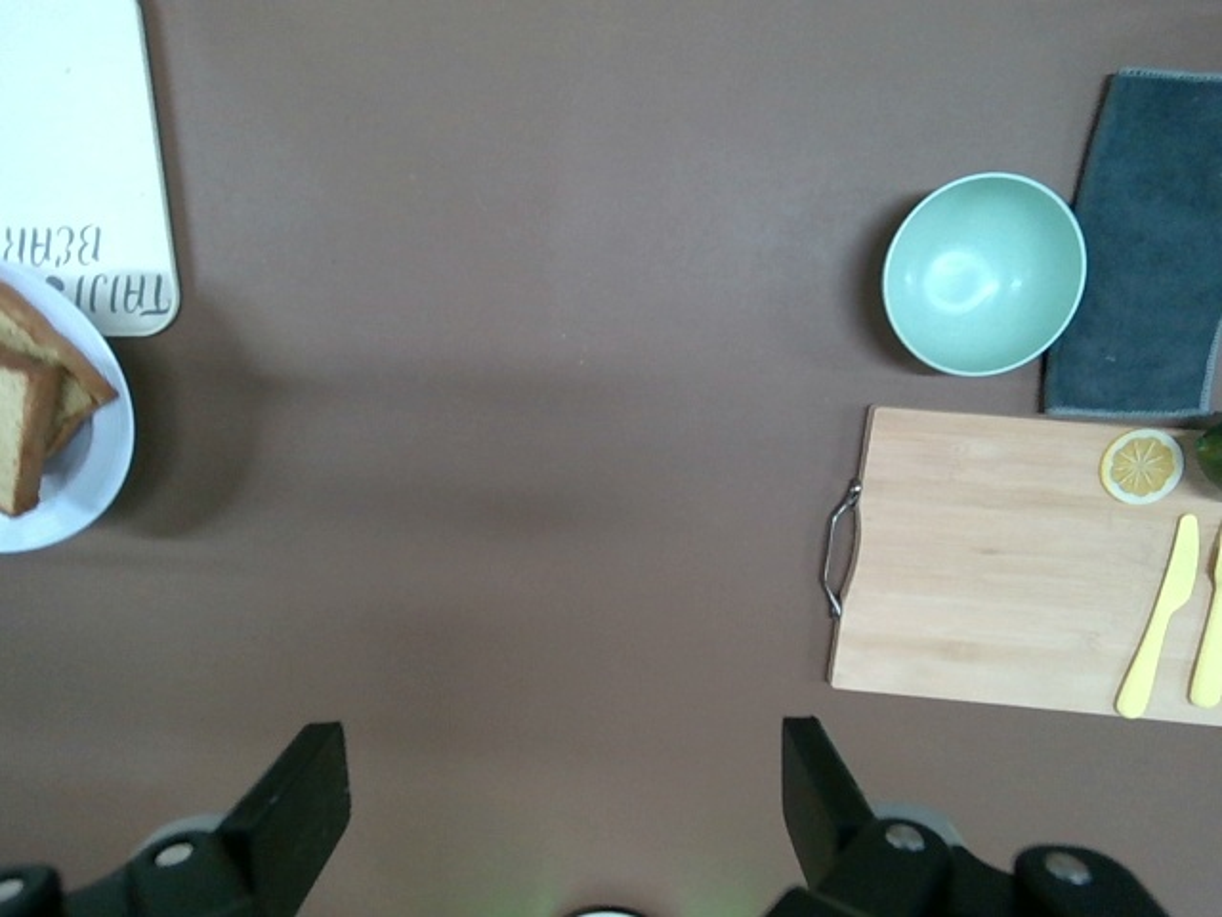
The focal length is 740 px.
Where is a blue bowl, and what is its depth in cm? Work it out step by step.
Pixel: (986, 262)
Edges: (916, 206), (1051, 341)
Span in pixels = √((1051 - 916)² + (341 - 206)²) = 191 px
Actual span ≈ 13.2 cm
Distance from the camera = focal length × actual span / span in pixels = 740 × 13.2 / 191 = 51.1 cm
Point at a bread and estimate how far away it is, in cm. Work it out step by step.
Pixel: (31, 386)
Edges: (31, 360), (31, 507)
Span in pixels = 507 - 360 = 147 px
Actual span ≈ 10.8 cm
Distance from the camera = focal length × actual span / span in pixels = 740 × 10.8 / 147 = 54.4 cm
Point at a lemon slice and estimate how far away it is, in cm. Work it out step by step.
Pixel: (1142, 459)
Edges: (1100, 466), (1182, 466)
Span in pixels = 1182 - 1100 = 82 px
Actual span ≈ 6.0 cm
Distance from the camera = focal length × actual span / span in pixels = 740 × 6.0 / 82 = 54.1 cm
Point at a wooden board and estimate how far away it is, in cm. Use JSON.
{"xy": [1003, 587], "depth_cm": 58.3}
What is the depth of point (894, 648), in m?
0.601
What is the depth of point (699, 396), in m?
0.578
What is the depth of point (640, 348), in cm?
57.2
